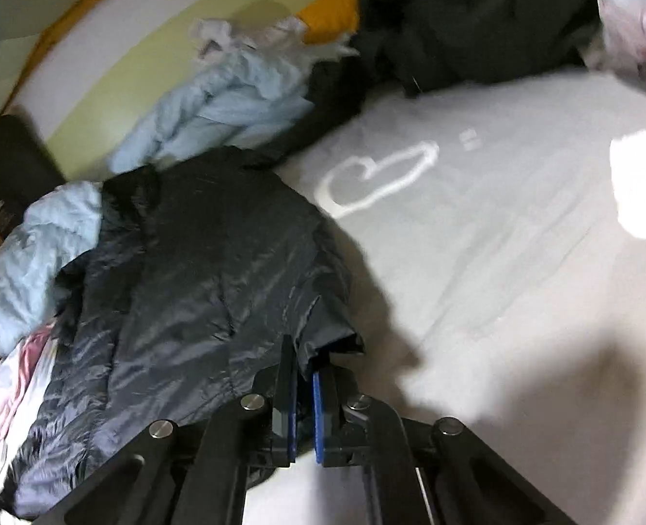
(1) How far back is pixel (104, 134) relative to pixel (495, 334), as seen by the camera?
Solution: ~69.6 cm
(2) Work out how far pixel (500, 73) is from the camera's viewpoint.
Solution: ~28.5 cm
(3) I need to know which of pixel (540, 255) and pixel (437, 120) is farther from the camera.
Solution: pixel (437, 120)
